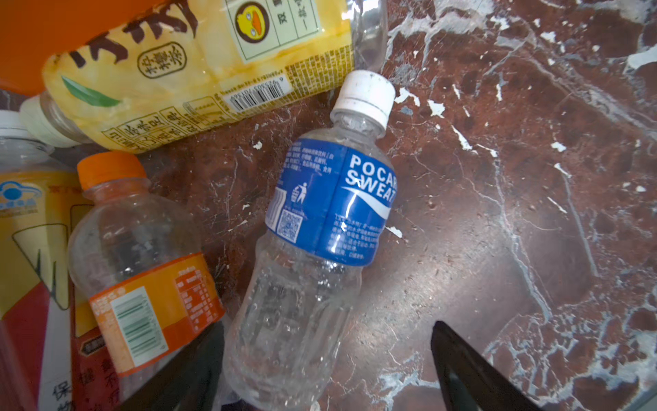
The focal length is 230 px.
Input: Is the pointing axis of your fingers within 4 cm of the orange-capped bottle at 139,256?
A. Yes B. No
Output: B
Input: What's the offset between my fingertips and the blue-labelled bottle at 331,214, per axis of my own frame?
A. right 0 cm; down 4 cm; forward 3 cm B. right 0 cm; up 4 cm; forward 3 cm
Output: B
